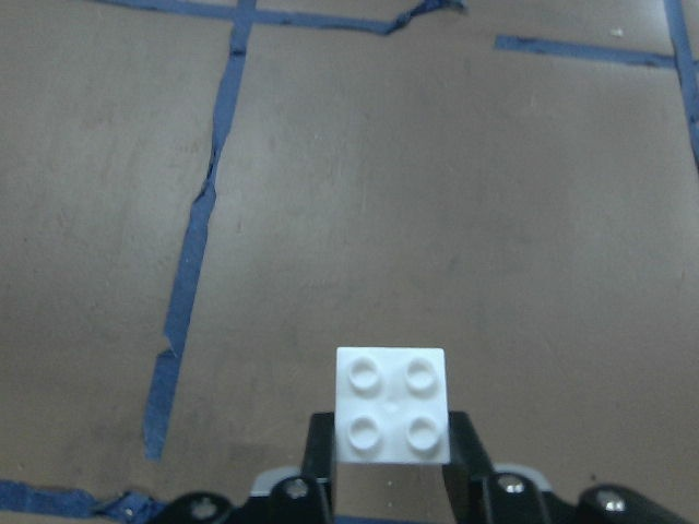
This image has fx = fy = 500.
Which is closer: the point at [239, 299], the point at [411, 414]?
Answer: The point at [411, 414].
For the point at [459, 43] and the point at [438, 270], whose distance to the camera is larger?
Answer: The point at [459, 43].
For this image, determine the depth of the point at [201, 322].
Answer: Approximately 21.2 cm.
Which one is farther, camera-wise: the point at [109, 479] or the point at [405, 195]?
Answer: The point at [405, 195].
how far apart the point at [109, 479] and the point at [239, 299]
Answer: Approximately 8.3 cm.
